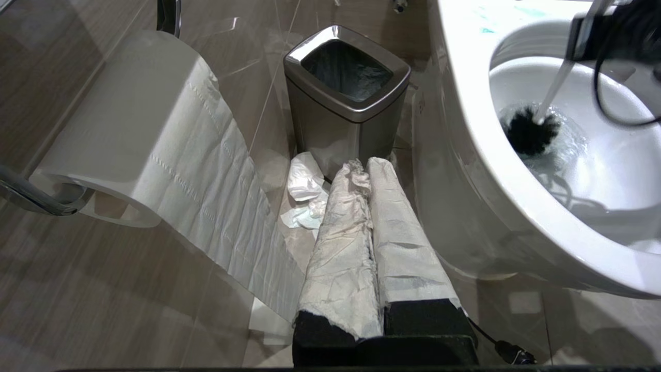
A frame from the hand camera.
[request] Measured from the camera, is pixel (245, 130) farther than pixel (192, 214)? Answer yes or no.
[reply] Yes
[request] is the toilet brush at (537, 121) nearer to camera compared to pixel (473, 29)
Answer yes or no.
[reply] No
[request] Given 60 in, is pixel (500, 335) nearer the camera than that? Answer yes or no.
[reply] Yes
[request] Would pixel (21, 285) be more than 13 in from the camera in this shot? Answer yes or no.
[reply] No
